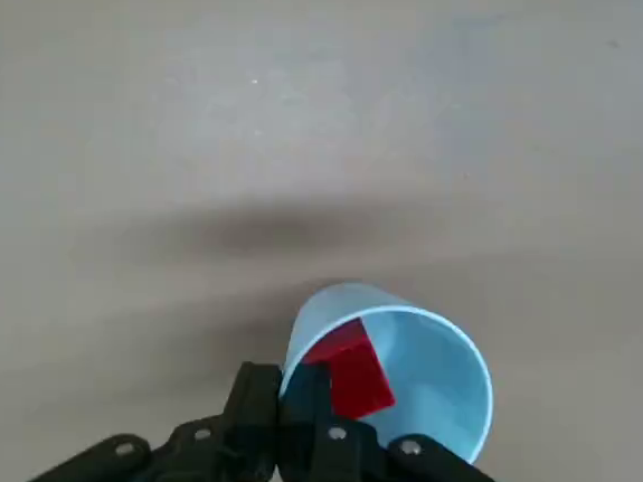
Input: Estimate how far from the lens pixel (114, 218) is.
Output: Maybe 23.8 centimetres.
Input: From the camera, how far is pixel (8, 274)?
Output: Roughly 23.8 centimetres from the viewpoint.
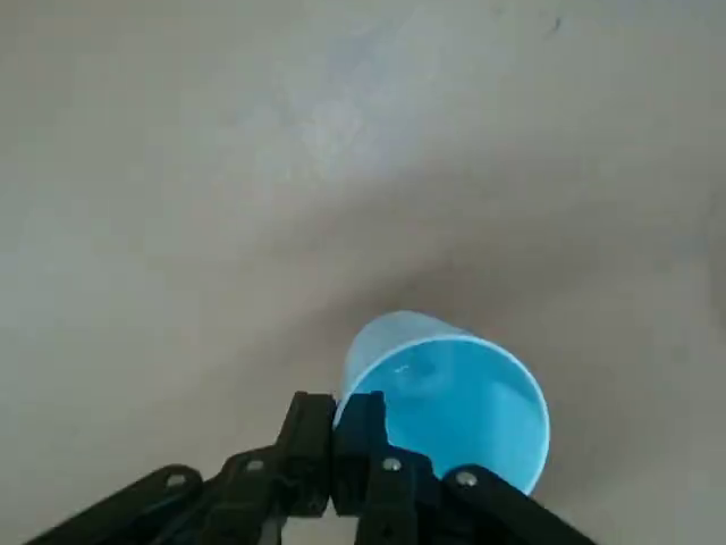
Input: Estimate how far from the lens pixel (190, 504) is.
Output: Maybe 9.5 centimetres.
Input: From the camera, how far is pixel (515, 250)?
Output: Roughly 31.2 centimetres from the viewpoint.
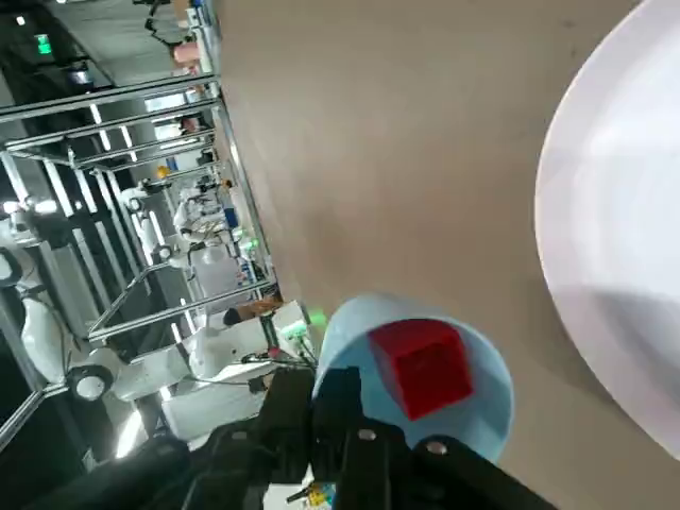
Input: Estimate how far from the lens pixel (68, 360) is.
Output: Maybe 121.0 centimetres.
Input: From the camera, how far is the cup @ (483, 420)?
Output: Roughly 15.6 centimetres from the viewpoint.
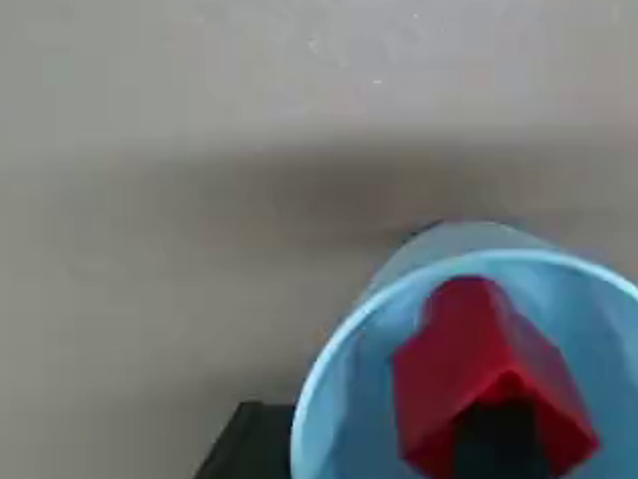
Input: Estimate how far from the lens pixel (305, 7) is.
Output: Maybe 20.2 centimetres.
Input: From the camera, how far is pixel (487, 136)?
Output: Roughly 20.4 centimetres from the viewpoint.
